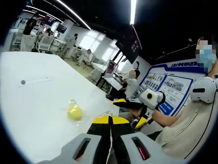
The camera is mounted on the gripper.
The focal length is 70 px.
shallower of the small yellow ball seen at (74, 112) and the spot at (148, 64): the small yellow ball seen at (74, 112)
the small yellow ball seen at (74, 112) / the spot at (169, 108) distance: 1.81 meters
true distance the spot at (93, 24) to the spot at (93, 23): 0.14 meters
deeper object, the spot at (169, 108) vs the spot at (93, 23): the spot at (93, 23)
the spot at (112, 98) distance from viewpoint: 0.75 meters
